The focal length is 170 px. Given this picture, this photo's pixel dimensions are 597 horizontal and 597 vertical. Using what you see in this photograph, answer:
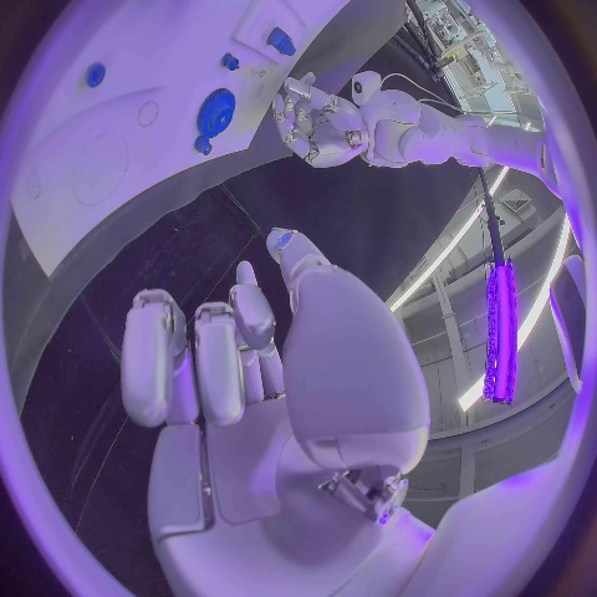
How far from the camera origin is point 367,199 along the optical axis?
87.4 cm

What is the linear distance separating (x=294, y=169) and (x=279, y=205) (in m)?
0.205

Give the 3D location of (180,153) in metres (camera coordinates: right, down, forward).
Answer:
(-0.148, -0.153, 0.163)

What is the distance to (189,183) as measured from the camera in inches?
8.98

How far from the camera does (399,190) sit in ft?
2.672

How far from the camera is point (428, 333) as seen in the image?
209.9 centimetres

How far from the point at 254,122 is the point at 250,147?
0.071 m

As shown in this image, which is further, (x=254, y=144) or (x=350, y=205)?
(x=350, y=205)

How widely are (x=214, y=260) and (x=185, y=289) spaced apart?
0.186m

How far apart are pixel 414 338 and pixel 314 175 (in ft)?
8.653

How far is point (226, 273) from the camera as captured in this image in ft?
2.573

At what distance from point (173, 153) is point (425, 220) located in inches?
50.85

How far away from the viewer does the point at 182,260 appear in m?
0.655

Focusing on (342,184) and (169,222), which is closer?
(169,222)

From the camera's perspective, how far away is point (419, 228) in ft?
2.965

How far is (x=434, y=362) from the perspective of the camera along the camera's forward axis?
6.108 feet

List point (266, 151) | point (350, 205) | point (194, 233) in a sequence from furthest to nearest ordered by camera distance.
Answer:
point (350, 205) → point (194, 233) → point (266, 151)

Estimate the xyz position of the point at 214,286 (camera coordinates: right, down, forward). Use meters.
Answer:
(-0.358, -0.041, 0.725)

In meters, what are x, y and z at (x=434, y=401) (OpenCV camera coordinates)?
(1.925, 1.122, 1.634)

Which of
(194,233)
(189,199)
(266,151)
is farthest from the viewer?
(194,233)

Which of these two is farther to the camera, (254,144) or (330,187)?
(330,187)

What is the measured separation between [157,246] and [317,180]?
2.769ft

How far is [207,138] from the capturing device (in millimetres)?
175
